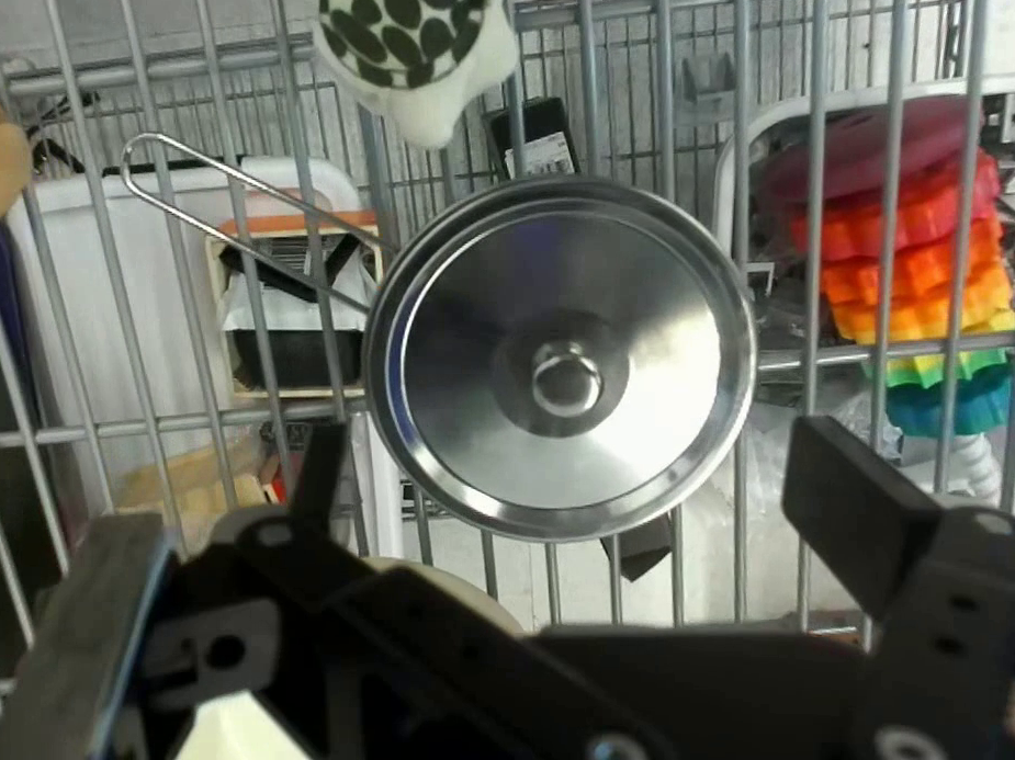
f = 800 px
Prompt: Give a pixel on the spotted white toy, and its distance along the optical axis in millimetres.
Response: x=405, y=36, 186 millimetres

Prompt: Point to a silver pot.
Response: x=481, y=430

